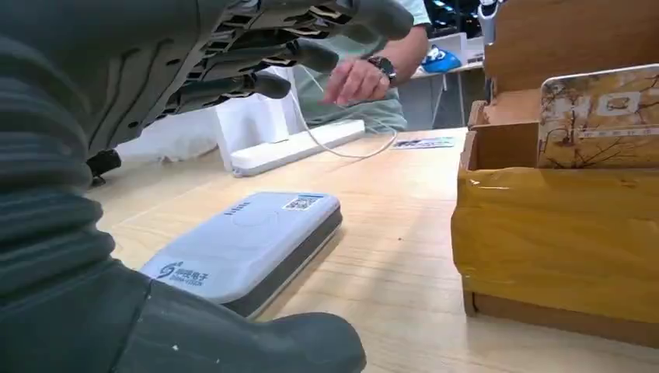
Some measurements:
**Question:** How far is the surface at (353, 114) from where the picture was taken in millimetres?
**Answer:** Approx. 746 mm

